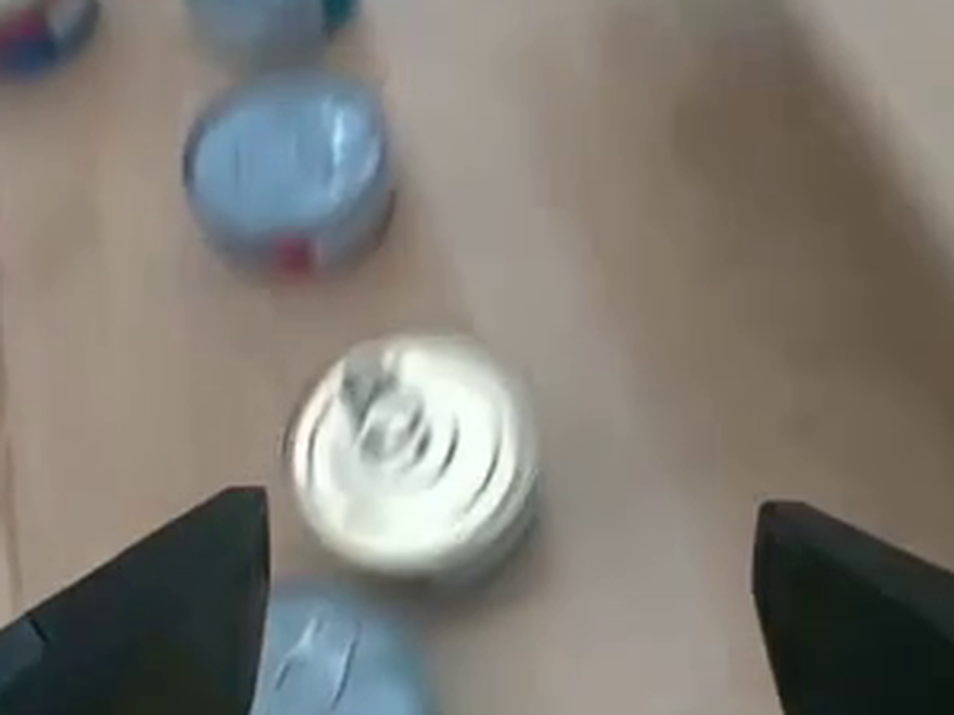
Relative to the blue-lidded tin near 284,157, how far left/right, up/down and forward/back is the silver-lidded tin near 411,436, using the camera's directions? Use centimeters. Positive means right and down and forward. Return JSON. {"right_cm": 5.3, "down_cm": 10.8, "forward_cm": -8.1}
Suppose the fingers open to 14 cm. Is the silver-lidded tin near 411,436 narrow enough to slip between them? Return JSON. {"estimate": true}
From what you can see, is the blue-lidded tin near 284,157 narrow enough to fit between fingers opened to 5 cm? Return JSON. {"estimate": false}
